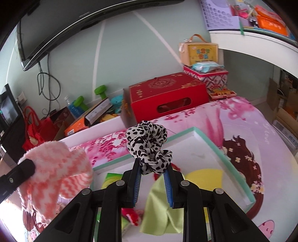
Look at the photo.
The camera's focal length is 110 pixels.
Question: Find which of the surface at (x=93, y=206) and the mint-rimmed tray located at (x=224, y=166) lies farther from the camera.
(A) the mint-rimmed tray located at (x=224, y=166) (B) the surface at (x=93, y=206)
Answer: A

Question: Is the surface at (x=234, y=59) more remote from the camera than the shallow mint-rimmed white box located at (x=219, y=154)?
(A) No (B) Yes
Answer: B

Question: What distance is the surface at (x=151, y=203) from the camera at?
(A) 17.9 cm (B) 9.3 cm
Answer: A

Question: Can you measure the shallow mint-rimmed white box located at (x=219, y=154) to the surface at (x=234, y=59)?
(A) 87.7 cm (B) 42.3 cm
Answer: A

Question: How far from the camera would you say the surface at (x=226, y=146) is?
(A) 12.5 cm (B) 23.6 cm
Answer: B

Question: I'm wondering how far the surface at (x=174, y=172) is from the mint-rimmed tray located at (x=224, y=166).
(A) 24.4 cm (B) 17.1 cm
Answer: B

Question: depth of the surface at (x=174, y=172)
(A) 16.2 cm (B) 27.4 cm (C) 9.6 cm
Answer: C

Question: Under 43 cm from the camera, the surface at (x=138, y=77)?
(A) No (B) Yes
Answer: A

